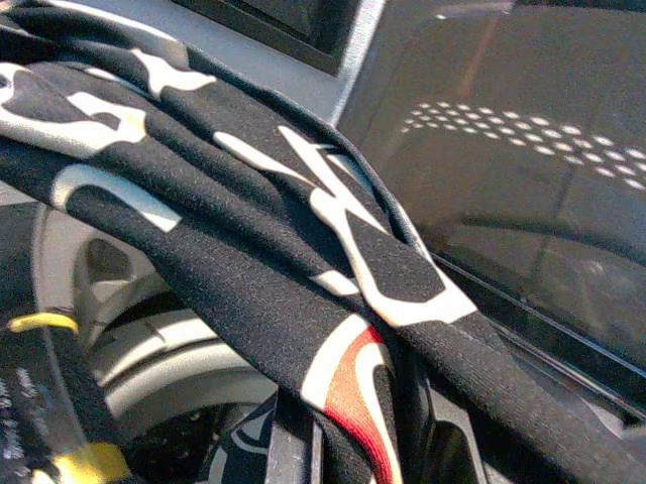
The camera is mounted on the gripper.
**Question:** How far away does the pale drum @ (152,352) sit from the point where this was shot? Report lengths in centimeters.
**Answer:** 34

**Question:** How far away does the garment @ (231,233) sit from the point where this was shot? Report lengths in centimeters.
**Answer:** 8

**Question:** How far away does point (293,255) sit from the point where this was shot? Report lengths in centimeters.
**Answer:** 7

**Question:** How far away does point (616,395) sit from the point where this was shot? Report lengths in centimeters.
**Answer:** 27

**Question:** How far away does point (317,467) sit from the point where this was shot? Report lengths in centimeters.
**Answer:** 6

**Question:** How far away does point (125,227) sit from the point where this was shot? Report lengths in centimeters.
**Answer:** 7

